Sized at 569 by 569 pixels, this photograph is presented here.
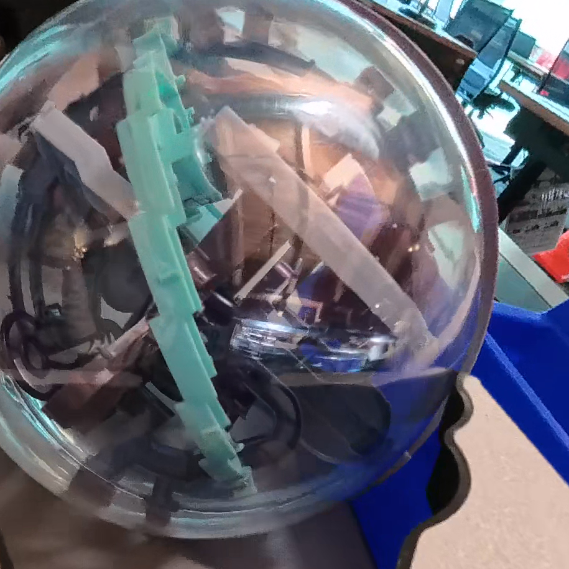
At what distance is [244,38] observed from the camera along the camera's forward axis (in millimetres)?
126

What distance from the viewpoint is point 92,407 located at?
10.7 cm

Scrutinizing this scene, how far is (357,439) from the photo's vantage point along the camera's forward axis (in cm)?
11.9

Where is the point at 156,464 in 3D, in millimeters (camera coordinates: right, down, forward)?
(-31, 43, 110)

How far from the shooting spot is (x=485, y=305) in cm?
13.2

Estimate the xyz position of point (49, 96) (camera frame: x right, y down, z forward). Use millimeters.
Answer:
(-54, -40, 116)

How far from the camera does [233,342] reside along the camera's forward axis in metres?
0.109

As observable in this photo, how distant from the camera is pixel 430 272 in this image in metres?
0.124

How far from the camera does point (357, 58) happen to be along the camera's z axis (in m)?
0.129

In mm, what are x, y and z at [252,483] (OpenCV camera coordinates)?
(-8, 49, 114)

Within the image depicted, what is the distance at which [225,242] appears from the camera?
111mm

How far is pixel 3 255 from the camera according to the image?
0.362 ft
